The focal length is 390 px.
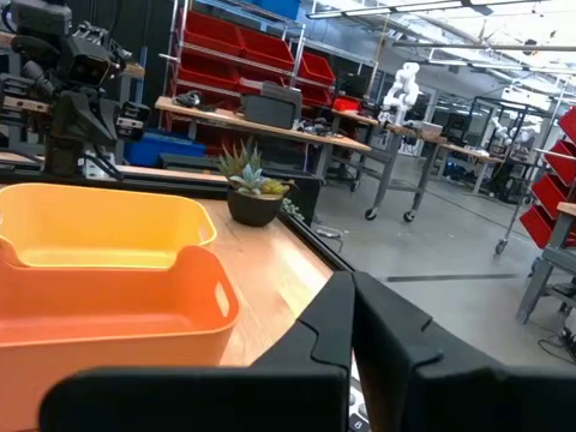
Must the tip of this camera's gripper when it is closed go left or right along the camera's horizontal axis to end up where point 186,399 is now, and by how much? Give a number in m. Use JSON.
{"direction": "left", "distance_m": 0.027}

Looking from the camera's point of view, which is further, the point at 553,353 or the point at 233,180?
the point at 553,353

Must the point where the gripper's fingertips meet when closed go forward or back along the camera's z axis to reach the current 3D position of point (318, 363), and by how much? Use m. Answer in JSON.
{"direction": "back", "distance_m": 0.050}

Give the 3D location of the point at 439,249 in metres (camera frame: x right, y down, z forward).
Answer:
(1.362, 0.296, 3.397)

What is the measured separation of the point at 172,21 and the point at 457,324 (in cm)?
323.6

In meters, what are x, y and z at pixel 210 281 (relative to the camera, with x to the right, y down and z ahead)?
(-0.068, 0.058, 0.349)

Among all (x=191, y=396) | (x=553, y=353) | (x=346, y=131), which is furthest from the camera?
(x=346, y=131)

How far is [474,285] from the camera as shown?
2.790 metres

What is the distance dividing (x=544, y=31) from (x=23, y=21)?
548.1cm

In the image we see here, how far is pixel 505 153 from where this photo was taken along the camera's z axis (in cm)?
501.2

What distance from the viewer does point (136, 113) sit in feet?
1.888

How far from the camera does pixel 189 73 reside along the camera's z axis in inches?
133.47

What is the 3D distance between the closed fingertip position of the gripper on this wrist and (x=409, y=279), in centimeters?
269.3

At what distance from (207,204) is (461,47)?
17.105 ft

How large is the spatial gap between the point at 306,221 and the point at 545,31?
4.009 m

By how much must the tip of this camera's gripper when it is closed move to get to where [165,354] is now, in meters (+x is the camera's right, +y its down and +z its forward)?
(-0.094, 0.067, 0.137)

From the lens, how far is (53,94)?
1.573 ft

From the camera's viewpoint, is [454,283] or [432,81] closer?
[454,283]

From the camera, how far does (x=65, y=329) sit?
1.102 ft

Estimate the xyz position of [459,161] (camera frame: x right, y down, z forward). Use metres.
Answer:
(2.766, -0.882, 6.109)

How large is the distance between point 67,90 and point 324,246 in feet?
1.333

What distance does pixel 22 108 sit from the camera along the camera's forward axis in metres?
0.476

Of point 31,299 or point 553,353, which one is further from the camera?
point 553,353

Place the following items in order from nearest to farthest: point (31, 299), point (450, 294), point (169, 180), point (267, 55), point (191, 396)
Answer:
point (191, 396) → point (31, 299) → point (169, 180) → point (450, 294) → point (267, 55)

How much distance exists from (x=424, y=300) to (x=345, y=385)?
2532mm

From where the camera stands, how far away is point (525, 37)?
451.1 cm

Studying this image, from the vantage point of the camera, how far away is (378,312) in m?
0.078
